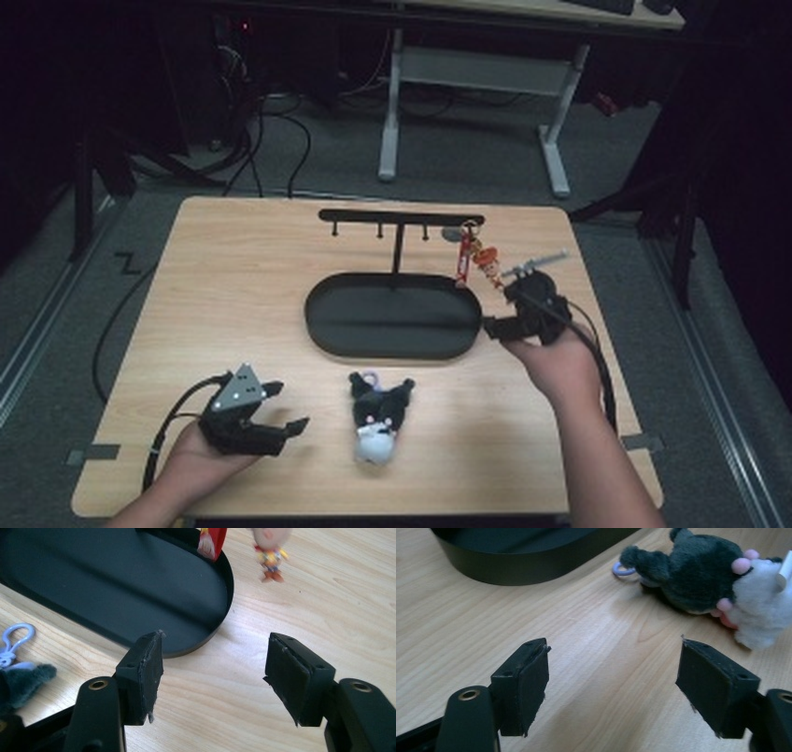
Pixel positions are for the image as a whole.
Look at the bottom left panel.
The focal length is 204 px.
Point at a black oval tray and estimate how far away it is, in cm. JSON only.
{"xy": [116, 584], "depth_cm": 23.6}
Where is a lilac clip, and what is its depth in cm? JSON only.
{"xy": [15, 637], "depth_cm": 21.6}
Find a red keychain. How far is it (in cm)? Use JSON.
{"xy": [212, 542], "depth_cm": 18.7}
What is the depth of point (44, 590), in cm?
23.0
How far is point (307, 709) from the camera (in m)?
0.072
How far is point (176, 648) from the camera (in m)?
0.220
